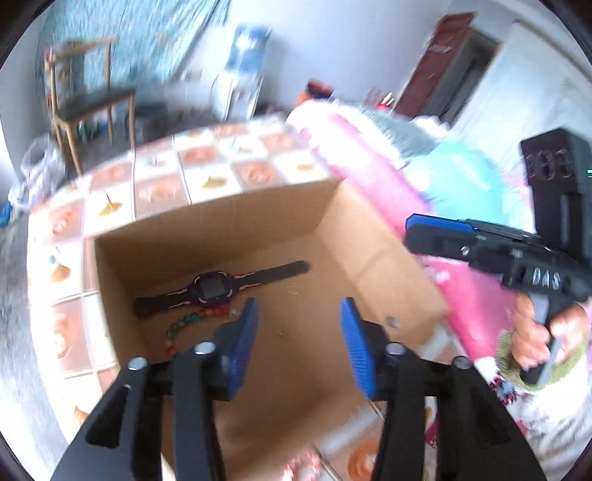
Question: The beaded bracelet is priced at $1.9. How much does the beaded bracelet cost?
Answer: $1.9

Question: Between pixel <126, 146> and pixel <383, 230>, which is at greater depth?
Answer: Looks like pixel <126, 146>.

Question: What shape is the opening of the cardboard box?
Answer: Rectangular

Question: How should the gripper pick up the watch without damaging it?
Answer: Grip it gently by the strap and avoid squeezing its face.

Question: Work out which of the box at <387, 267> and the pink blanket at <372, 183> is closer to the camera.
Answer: I'd say the box.

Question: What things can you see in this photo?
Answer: Cardboard box, watch, beaded bracelet, chair, water bottle, grippers, a person's hand

